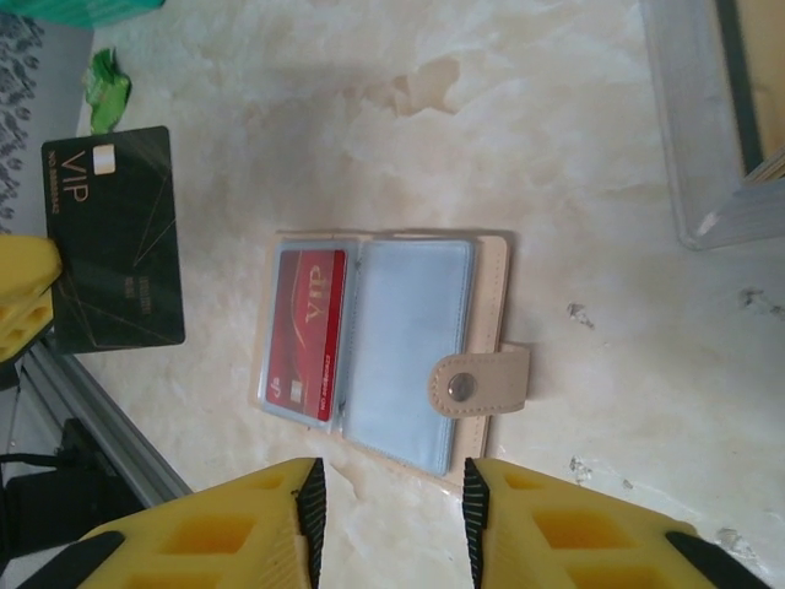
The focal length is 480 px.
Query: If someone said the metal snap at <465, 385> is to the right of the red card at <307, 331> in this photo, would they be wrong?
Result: no
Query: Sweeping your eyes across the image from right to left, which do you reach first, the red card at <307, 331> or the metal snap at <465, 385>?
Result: the metal snap
